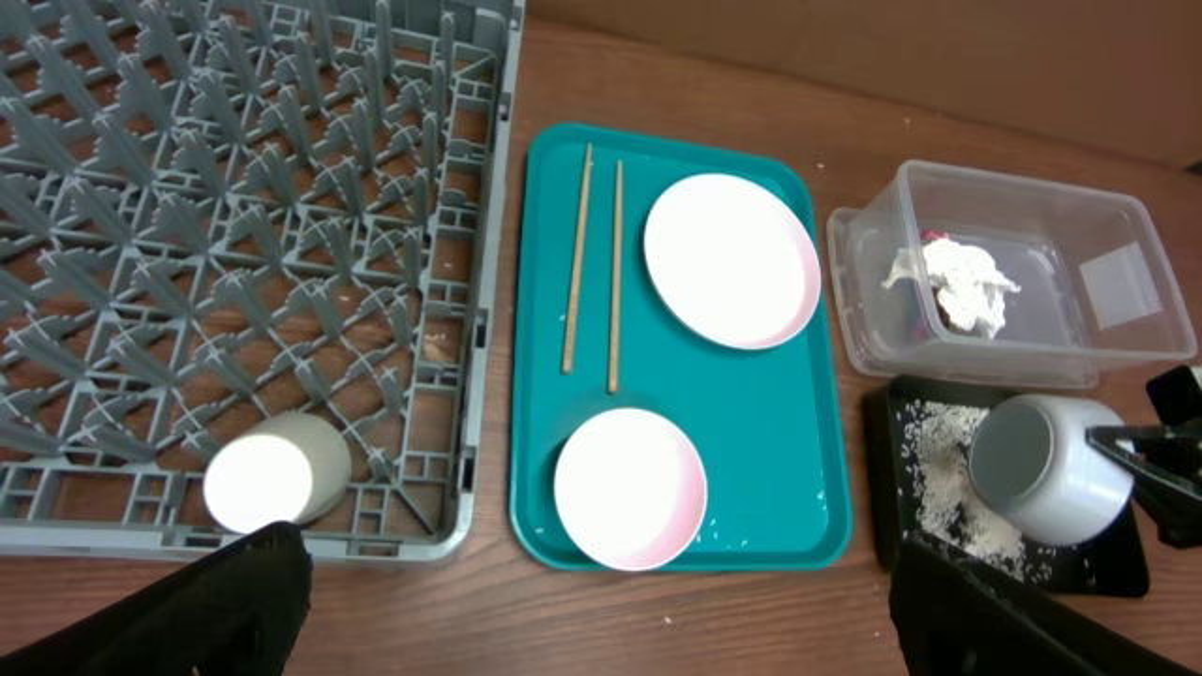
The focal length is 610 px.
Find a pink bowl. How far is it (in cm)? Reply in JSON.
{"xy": [631, 489], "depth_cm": 48.1}
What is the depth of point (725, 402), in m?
0.556
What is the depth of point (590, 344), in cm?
53.9
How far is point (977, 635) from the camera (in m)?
0.075
